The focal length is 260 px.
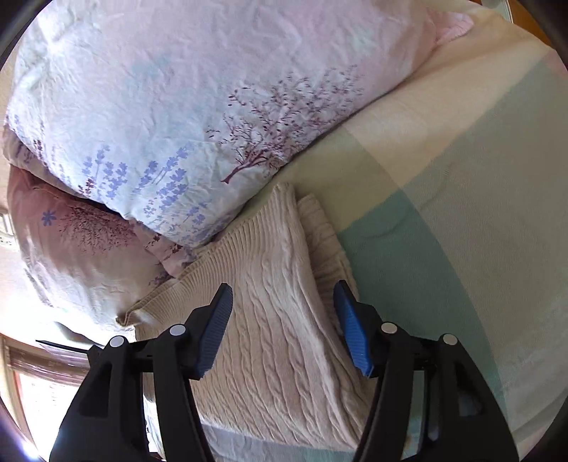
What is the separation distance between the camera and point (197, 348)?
0.217 ft

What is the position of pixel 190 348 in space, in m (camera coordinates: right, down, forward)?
(-0.028, 0.029, 0.066)

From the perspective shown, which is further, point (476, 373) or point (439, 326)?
point (439, 326)

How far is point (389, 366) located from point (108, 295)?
0.330 meters

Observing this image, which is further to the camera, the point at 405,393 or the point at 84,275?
the point at 84,275

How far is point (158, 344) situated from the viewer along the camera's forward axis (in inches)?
2.50

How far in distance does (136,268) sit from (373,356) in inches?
11.72

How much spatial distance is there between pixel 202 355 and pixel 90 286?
29.3 cm

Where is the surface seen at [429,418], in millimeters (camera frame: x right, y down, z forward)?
(35, 42, 45)

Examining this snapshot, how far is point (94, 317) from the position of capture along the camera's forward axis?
0.886 ft

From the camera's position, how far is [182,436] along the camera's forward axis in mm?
38

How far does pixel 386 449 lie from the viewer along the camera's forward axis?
36 mm

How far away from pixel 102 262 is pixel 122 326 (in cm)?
9.6

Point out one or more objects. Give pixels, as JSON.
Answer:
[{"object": "cream cable-knit sweater", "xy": [277, 306]}, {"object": "floral white pillow", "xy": [185, 107]}, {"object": "bedsheet", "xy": [462, 213]}]

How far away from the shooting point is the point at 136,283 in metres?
0.276

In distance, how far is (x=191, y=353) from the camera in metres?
0.064

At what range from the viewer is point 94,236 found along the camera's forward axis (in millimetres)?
243

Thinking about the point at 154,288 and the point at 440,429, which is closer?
the point at 440,429
